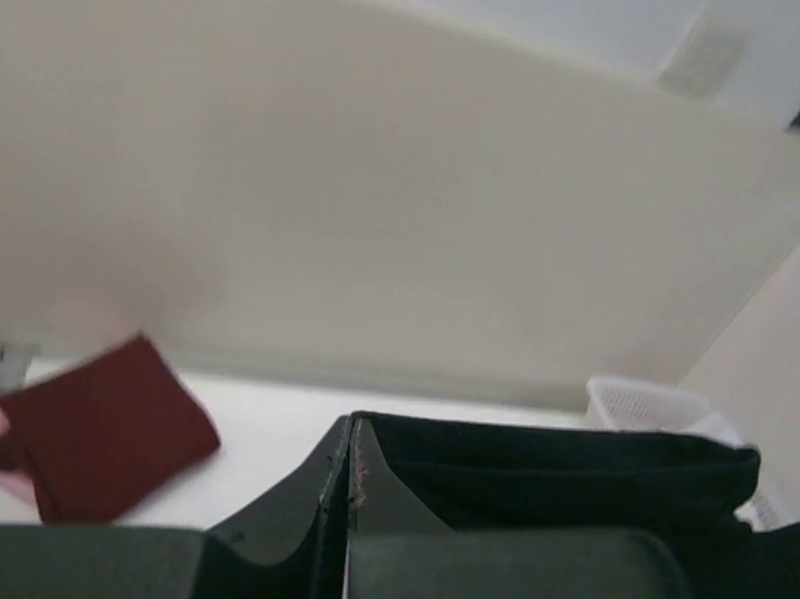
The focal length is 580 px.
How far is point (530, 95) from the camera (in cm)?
68.3
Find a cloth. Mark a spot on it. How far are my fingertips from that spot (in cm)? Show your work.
Where the fingertips would meet: at (351, 424), depth ≈ 14.9 cm
Cloth: at (101, 434), depth ≈ 68.1 cm
Ahead = object depth − fingertip depth = 68.1 − 14.9 = 53.2 cm
Right of the fingertips ≈ -31.7 cm
Down from the fingertips ≈ 7.2 cm
Straight-line distance = √(ahead² + right² + down²) = √(53.2² + (-31.7)² + 7.2²) = 62.3 cm
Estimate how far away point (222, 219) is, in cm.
74.4
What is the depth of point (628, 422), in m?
1.048
